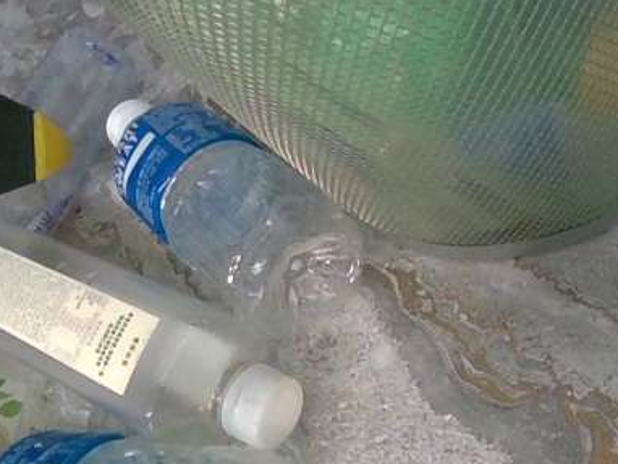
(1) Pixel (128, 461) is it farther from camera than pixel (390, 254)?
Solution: no
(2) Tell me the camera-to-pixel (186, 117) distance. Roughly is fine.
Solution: 0.31 meters
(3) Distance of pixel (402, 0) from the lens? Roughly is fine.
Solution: 0.13 meters
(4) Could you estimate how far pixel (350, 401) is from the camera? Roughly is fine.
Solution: 0.27 meters
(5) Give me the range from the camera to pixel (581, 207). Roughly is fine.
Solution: 0.22 meters
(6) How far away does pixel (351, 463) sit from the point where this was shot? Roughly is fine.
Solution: 0.25 meters
